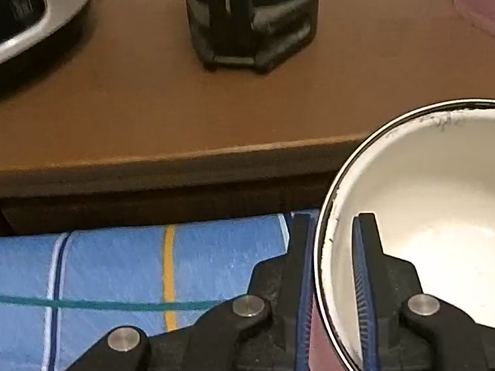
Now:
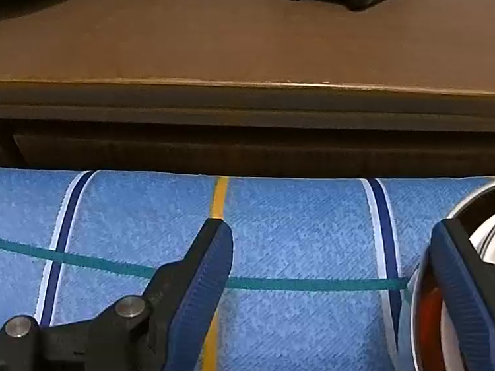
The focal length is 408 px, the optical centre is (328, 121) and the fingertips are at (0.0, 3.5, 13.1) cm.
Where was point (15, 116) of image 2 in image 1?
[1, 196]
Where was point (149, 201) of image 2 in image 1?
[116, 251]
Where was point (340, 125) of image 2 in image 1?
[253, 174]
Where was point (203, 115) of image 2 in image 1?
[147, 180]
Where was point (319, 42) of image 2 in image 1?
[231, 109]
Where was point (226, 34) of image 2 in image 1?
[156, 110]
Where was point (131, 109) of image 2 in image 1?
[91, 181]
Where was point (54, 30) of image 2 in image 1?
[21, 120]
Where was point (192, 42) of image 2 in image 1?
[131, 120]
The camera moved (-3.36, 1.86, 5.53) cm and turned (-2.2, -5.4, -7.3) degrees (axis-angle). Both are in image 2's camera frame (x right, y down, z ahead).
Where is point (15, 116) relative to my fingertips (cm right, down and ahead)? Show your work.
Same point in image 1: (1, 196)
Lens distortion: too large to triangulate
Depth by eye ≈ 18.9 cm
Right of the camera ≈ -18.6 cm
Down from the camera ≈ -0.3 cm
From the fingertips = (right, down, depth) - fingertips = (-18.6, -0.3, 18.9) - (0.0, 3.5, 13.1) = (-18.6, -3.8, 5.8) cm
If I closed now, would that point be between the fingertips? no
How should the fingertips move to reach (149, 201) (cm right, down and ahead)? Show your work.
Same point in image 1: (116, 251)
Lens distortion: too large to triangulate
Depth by eye ≈ 18.6 cm
Right of the camera ≈ -8.9 cm
Down from the camera ≈ 4.0 cm
From the fingertips = (right, down, depth) - fingertips = (-8.9, 4.0, 18.6) - (0.0, 3.5, 13.1) = (-8.9, 0.5, 5.5) cm
If I closed now, would that point be between the fingertips? no
